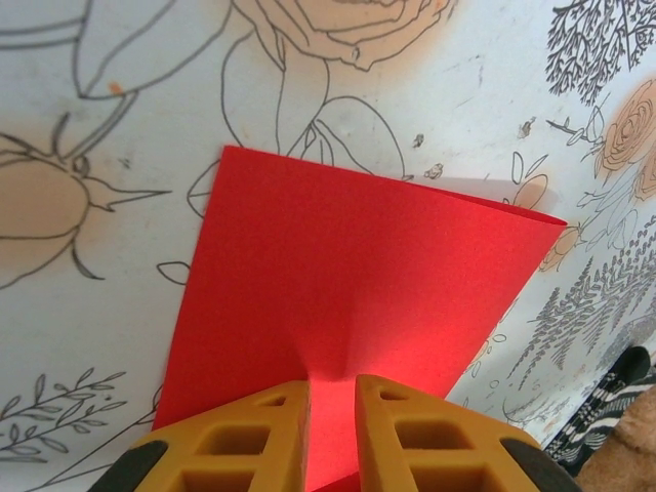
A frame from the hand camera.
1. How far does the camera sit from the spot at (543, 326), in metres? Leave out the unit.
0.163
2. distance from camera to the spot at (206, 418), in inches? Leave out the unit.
2.8
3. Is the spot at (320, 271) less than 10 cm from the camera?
Yes
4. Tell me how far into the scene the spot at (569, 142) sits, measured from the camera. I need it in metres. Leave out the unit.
0.099
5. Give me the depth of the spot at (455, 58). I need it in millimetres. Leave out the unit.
66
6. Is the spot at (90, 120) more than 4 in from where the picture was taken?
No
